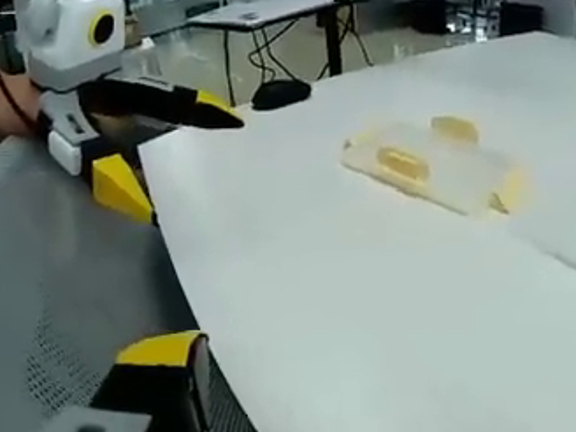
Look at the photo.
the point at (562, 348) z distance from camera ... 17 cm
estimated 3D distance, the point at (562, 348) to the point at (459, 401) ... 8 cm
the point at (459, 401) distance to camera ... 17 cm
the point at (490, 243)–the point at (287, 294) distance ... 16 cm
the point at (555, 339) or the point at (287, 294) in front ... the point at (555, 339)
